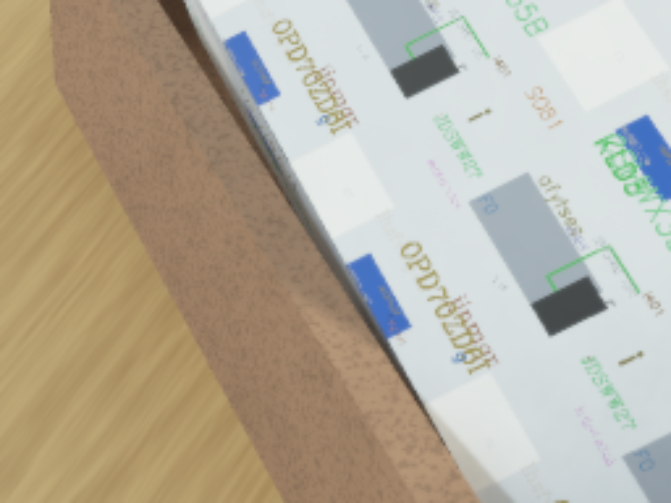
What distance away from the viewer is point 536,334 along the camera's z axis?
0.444 meters

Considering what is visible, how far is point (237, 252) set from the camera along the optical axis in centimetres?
49.2

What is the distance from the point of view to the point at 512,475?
430 millimetres

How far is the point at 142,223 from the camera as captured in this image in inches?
22.60

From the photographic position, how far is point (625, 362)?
43.8 centimetres

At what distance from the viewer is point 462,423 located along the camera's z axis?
437 millimetres
